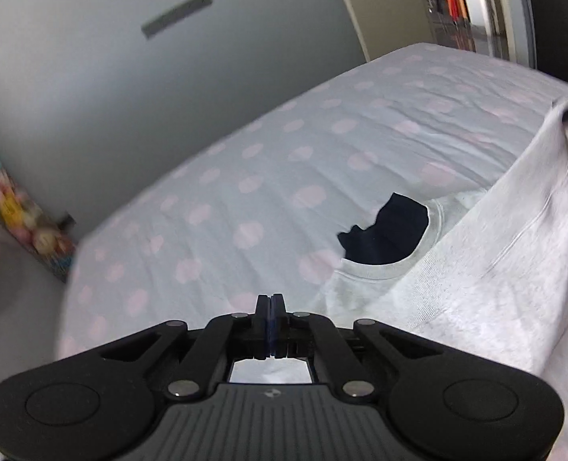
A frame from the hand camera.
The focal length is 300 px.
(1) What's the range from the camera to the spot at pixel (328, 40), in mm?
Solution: Approx. 1617 mm
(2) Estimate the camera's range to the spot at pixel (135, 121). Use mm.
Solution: Approx. 1514 mm
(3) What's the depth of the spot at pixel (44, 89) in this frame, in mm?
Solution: Approx. 1156 mm
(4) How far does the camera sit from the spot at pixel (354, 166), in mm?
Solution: Approx. 620 mm
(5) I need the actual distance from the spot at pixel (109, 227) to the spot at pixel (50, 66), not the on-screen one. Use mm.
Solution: Approx. 1159 mm
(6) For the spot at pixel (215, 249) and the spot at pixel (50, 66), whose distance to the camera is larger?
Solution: The spot at pixel (50, 66)
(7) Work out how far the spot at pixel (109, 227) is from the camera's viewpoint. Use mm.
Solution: Approx. 945 mm
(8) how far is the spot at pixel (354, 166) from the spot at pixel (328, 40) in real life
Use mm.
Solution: Approx. 1472 mm
